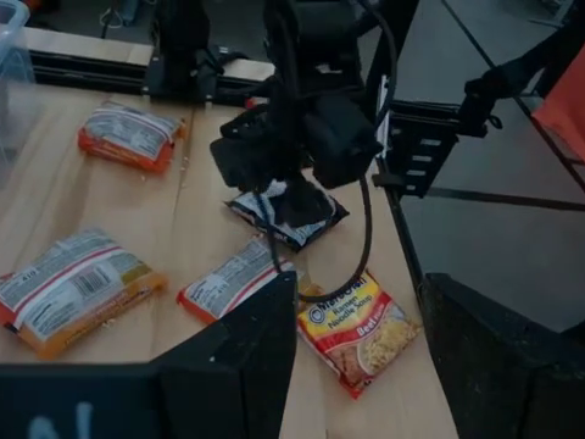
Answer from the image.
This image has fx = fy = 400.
Find the distance between the surface at (x=428, y=92) and the camera. Answer in m. Roughly is fine.
~2.80 m
So which is further, the surface at (x=204, y=312) or the surface at (x=349, y=166)?
the surface at (x=204, y=312)
Between the surface at (x=26, y=120) and the surface at (x=428, y=92), how far is it, in m? Roughly is fine.
~2.71 m
Please give distance of the surface at (x=349, y=166) from the surface at (x=324, y=382). Answer in m. Roughly is fine.
~0.25 m
How far away from the viewer does the surface at (x=61, y=138) sit, in m? Roughly is fine.
~0.63 m
